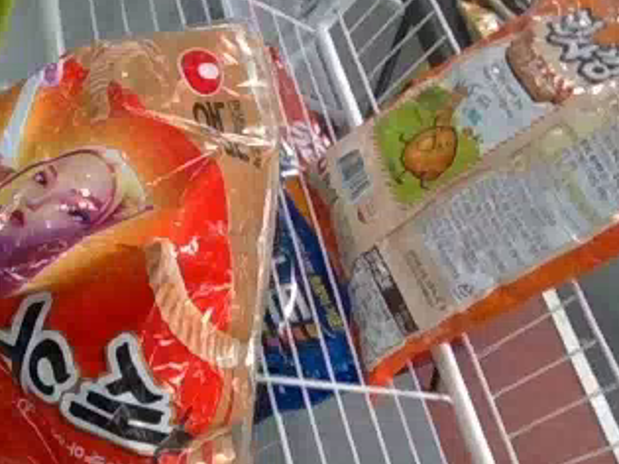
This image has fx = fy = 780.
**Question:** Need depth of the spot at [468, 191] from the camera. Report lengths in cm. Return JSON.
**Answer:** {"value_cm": 41}

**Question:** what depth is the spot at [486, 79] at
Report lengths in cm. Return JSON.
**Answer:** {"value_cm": 43}

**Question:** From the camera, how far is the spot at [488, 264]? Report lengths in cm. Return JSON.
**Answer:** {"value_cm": 40}

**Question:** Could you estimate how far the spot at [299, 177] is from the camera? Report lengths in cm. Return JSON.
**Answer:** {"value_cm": 52}

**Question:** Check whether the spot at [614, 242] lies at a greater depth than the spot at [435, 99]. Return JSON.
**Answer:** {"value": false}

